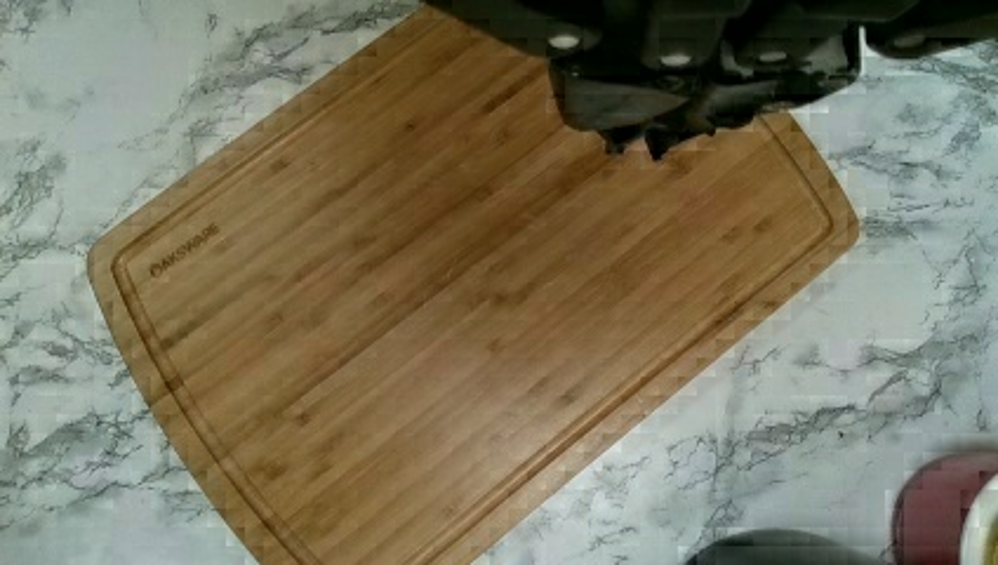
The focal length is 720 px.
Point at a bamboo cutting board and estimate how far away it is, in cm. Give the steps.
Location: (471, 293)
Endpoints: (330, 73), (601, 447)
Size in the image = √((601 − 330)² + (447 − 73)²) = 462 px
True size ≈ 29.2 cm
Distance from the camera = focal length × true size / size in the image = 720 × 29.2 / 462 = 45.5 cm
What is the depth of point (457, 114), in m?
0.47
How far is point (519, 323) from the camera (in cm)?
43.9
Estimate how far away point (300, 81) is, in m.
0.49
